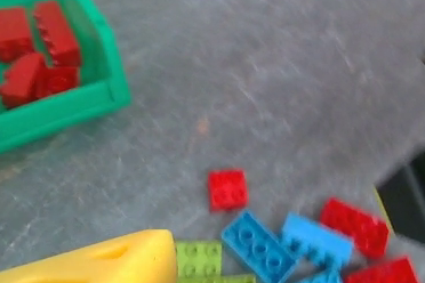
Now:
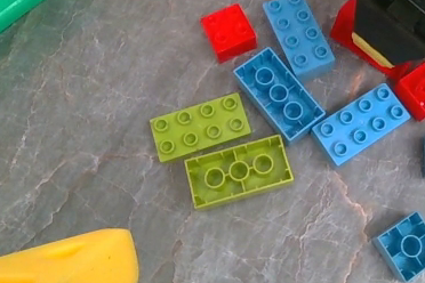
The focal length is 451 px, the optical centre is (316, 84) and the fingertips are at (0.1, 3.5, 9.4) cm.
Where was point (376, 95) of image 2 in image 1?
[327, 281]
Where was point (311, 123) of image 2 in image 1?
out of view
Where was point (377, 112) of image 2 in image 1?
out of view
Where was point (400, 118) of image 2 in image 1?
out of view
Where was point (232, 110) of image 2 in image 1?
[211, 255]
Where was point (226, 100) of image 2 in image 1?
[209, 246]
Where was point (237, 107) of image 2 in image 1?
[215, 255]
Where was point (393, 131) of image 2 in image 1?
out of view
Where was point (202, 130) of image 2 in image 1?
[183, 265]
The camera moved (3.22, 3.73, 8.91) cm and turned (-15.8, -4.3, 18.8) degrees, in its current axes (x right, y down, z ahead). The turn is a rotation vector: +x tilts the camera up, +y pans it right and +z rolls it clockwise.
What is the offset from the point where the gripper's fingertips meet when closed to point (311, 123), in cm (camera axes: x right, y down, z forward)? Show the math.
Same point in image 1: out of view, so can't triangulate
Estimated depth ≈ 30.1 cm
Right of the camera = (x - centre x) * depth / focal length = (311 - 316) * 30.1 / 451 = -0.3 cm
Down from the camera = (y - centre y) * depth / focal length = (123 - 84) * 30.1 / 451 = 2.6 cm
Offset = (right, down, depth) - fingertips = (-0.3, 2.6, 30.1) - (0.1, 3.5, 9.4) = (-0.4, -0.9, 20.7) cm
Would the fingertips close on that exact spot? no
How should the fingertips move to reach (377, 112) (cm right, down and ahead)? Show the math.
Same point in image 1: out of view, so can't triangulate
Estimated depth ≈ 31.5 cm
Right of the camera = (x - centre x) * depth / focal length = (377 - 316) * 31.5 / 451 = 4.3 cm
Down from the camera = (y - centre y) * depth / focal length = (112 - 84) * 31.5 / 451 = 2.0 cm
Offset = (right, down, depth) - fingertips = (4.3, 2.0, 31.5) - (0.1, 3.5, 9.4) = (4.2, -1.5, 22.1) cm
Would the fingertips close on that exact spot? no
